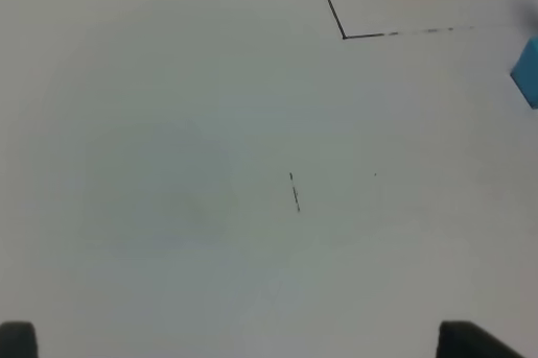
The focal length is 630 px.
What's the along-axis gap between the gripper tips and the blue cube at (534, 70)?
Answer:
~14.9 inches
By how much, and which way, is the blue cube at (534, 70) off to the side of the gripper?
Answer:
right 9.2 inches
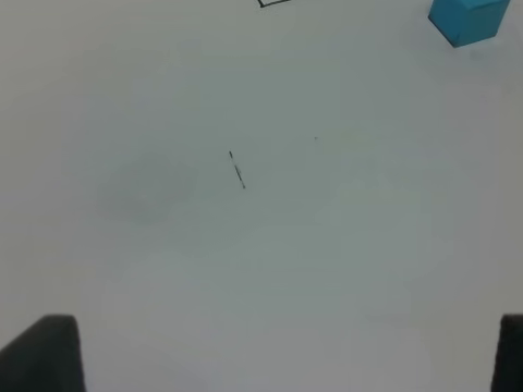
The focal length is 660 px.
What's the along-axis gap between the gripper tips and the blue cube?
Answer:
~15.5 inches
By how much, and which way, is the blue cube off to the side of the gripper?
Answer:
right 5.5 inches
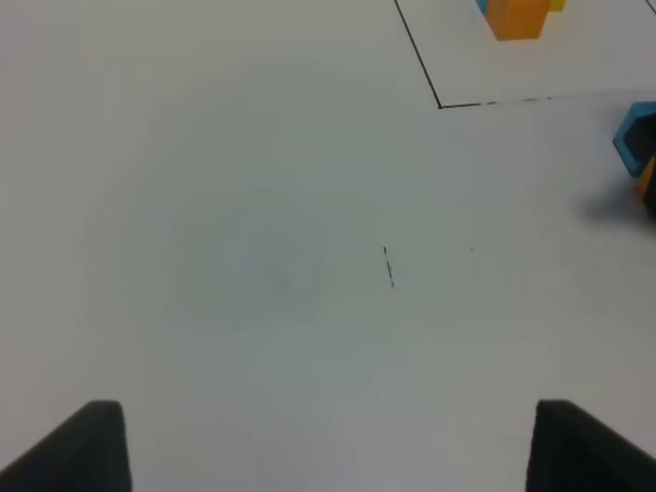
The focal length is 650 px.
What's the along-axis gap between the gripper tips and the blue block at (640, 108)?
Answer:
~15.1 inches
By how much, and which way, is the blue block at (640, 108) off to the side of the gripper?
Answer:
right 9.2 inches
